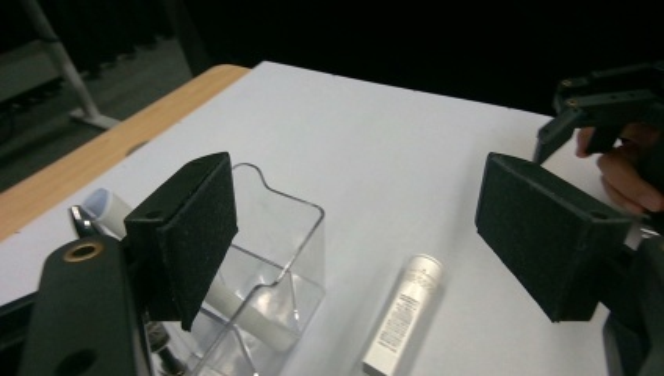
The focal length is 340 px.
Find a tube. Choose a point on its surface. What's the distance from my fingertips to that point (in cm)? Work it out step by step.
Where the fingertips would meet: at (362, 194), depth ≈ 11.2 cm
Tube: at (403, 314), depth ≈ 22.2 cm
Ahead = object depth - fingertip depth = 22.2 - 11.2 = 11.0 cm
Right of the fingertips ≈ 3.7 cm
Down from the fingertips ≈ 8.0 cm
Distance = √(ahead² + right² + down²) = √(11.0² + 3.7² + 8.0²) = 14.1 cm
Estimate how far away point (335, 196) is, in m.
0.33
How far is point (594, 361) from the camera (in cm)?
21.9
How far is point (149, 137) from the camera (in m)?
0.44
